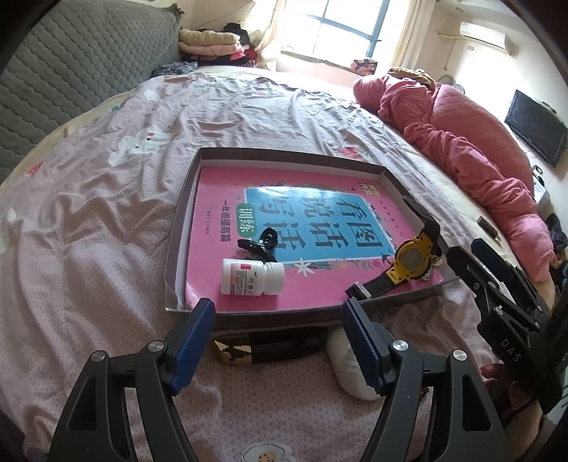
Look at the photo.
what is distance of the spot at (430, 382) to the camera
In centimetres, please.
6 centimetres
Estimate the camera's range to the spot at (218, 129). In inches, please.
15 inches
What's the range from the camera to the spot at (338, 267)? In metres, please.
0.21 metres
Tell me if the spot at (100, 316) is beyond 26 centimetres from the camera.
Nope
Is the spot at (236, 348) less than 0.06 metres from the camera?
Nope
